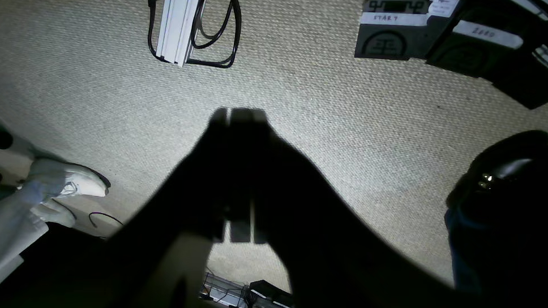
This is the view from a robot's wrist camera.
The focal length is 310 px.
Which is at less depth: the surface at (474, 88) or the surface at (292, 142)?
the surface at (474, 88)

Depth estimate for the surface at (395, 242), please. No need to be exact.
1052 millimetres

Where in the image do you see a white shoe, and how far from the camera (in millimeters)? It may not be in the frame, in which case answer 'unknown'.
(62, 179), 1090 millimetres

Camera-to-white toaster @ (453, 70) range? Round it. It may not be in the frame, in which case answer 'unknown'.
unknown

